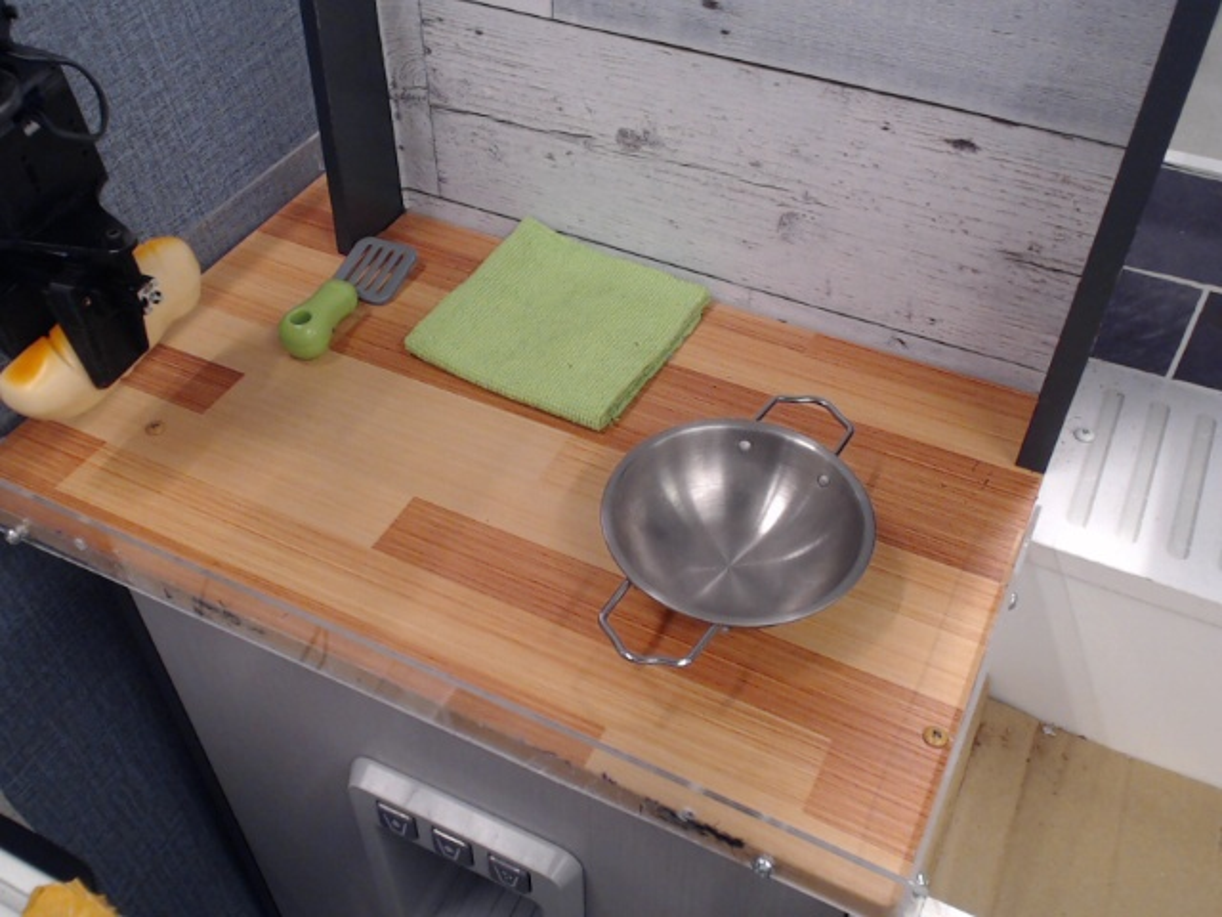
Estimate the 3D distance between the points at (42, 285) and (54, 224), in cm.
3.0
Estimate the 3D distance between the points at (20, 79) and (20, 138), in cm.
1.9
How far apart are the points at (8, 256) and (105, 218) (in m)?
0.048
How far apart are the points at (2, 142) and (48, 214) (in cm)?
3.0
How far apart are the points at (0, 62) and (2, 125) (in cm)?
2.8
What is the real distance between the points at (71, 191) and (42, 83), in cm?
3.8
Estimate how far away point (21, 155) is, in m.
0.384
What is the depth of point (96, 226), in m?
0.392
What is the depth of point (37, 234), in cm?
39.0
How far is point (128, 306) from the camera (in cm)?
40.1
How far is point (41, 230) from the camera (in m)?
0.392
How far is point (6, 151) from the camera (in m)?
0.378
